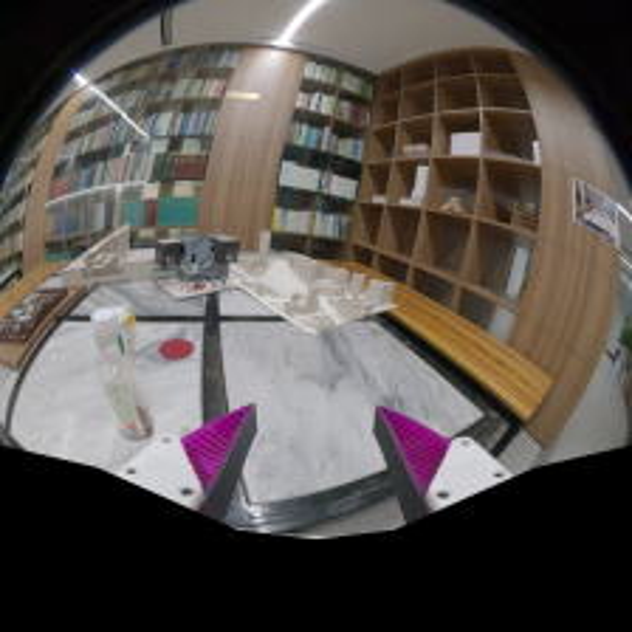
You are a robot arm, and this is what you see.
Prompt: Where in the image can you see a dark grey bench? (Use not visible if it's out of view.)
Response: not visible

Prompt: Tell me how far into the scene the wooden bench at (x=466, y=354) sits, measured from the camera. Report lengths in metres. (Use not visible if it's out of view.)
Response: 0.93

